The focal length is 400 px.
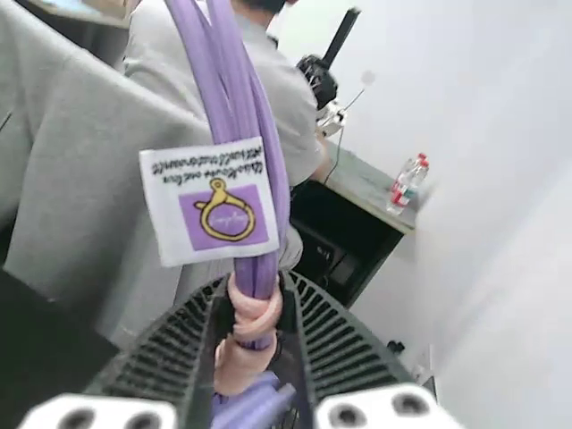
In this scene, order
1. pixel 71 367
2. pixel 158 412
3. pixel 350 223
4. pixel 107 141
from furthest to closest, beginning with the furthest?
1. pixel 350 223
2. pixel 107 141
3. pixel 71 367
4. pixel 158 412

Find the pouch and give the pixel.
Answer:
(234, 89)

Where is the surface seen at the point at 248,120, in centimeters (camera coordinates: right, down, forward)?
(-0.8, -2.3, 10.4)

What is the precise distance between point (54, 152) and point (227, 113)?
0.619m

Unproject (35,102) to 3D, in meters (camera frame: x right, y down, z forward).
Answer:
(-0.381, -0.169, 0.632)

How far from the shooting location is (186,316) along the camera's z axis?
0.348 ft

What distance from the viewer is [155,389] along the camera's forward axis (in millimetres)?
82

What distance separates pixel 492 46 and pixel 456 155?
1.423 feet

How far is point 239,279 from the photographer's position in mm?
120

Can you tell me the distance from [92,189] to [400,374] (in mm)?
632

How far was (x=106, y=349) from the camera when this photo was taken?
0.430 metres

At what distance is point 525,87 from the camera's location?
1510mm

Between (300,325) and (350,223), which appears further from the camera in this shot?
(350,223)

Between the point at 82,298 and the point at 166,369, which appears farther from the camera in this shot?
the point at 82,298

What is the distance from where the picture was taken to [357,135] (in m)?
1.812

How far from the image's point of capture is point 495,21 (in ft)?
5.112

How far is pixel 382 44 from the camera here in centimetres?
168.0

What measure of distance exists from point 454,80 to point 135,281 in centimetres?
151.3
